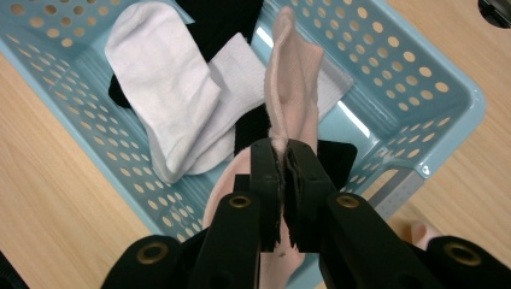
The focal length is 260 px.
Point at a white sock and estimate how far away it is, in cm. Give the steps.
Position in the image: (171, 89)
Edges: (130, 103), (209, 69)
Size in the image = √((209 - 130)² + (103 - 69)²) = 86 px
Real size ≈ 7.9 cm
Depth = focal length × real size / size in the image = 260 × 7.9 / 86 = 23.9 cm
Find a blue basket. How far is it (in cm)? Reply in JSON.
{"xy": [409, 112], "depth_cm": 22.0}
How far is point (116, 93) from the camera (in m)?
0.243
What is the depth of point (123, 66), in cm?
25.0
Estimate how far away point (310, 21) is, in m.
0.238
